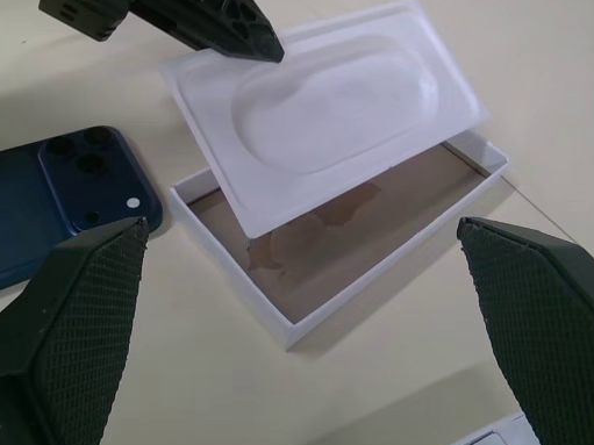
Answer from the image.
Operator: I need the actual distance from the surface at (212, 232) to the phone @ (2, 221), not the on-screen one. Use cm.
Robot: Approximately 9.7 centimetres.
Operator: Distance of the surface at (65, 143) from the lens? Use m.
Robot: Approximately 0.228 metres.
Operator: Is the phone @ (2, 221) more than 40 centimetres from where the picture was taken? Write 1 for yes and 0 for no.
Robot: 0
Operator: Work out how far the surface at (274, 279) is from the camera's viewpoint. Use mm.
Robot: Approximately 211 millimetres.
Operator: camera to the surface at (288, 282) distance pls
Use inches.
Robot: Approximately 8.3 inches.
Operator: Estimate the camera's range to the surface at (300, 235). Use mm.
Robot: Approximately 227 millimetres.
